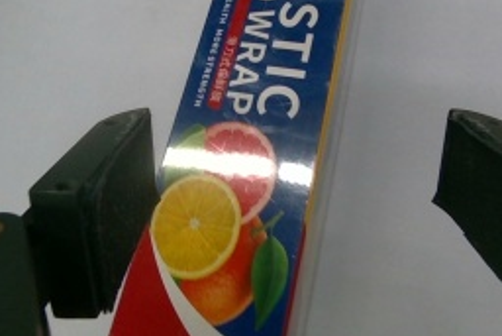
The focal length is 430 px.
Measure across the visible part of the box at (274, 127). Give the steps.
Physical size ≈ 5.2 cm
Edges: (178, 110), (329, 138)
Size in the image = √((329 - 178)² + (138 - 110)²) = 154 px
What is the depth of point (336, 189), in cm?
17.9
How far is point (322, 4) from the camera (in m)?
0.154
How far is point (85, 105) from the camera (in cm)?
21.8
